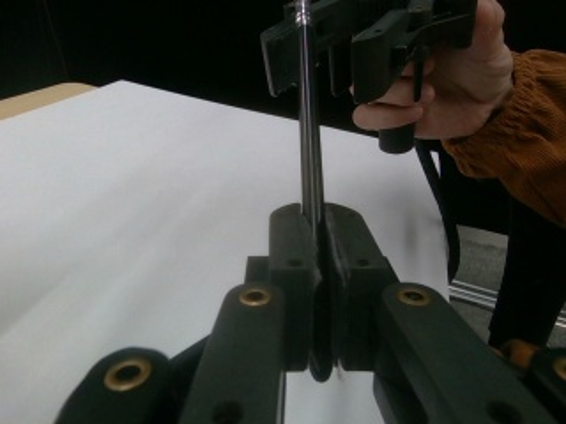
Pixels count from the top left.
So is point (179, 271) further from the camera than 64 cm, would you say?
no
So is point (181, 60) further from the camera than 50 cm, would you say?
yes
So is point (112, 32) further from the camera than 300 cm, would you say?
no
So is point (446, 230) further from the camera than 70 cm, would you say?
no
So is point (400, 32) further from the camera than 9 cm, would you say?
yes
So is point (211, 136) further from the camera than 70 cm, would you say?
no
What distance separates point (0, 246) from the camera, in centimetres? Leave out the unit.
26.4
